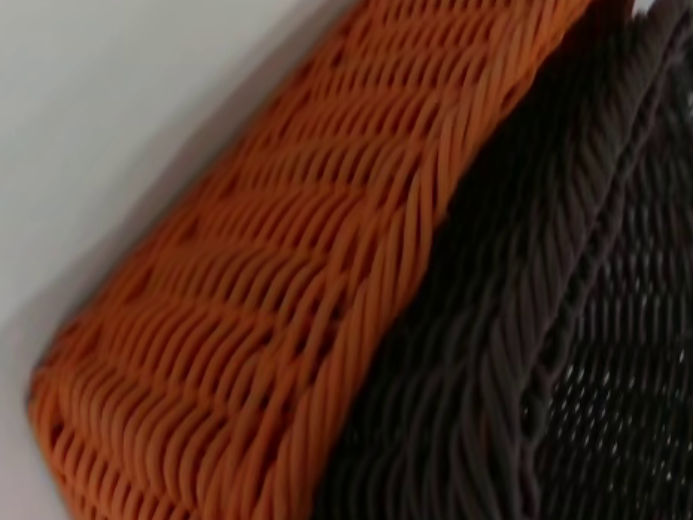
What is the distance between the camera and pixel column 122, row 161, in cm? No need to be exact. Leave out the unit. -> 26
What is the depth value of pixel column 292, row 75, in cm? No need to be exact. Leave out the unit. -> 32
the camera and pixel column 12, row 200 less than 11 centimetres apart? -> Nope.
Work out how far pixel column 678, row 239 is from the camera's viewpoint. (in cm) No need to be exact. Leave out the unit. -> 42
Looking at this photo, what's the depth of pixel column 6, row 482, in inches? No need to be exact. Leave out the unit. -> 10
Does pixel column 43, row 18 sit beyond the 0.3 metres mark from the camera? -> Nope.
